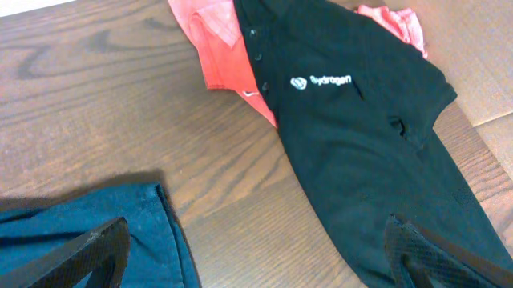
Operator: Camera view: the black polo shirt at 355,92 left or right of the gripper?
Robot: Right.
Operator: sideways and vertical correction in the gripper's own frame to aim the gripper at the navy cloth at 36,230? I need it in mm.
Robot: Left: 218 mm / down: 115 mm.
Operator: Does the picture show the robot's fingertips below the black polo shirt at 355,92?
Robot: Yes.
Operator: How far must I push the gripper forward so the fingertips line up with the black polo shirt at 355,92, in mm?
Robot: 284 mm.
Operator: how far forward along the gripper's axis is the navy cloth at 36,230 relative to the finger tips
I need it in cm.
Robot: 12.4 cm.
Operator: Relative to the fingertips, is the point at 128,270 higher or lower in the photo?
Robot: Lower.
